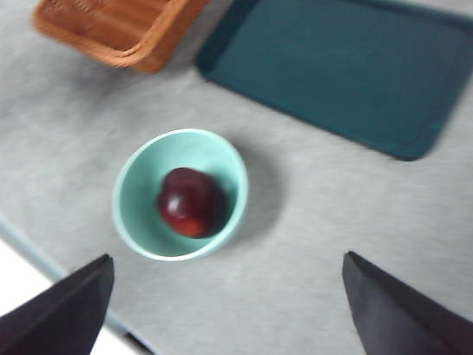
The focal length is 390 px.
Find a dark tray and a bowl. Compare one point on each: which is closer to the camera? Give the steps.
Dark tray: pixel (351, 60), depth ≈ 39.7 cm
Bowl: pixel (130, 208), depth ≈ 35.3 cm
Compare the depths: 35.3 < 39.7
Answer: bowl
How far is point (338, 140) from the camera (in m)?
0.371
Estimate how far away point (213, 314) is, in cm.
34.1
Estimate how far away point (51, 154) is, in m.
0.467
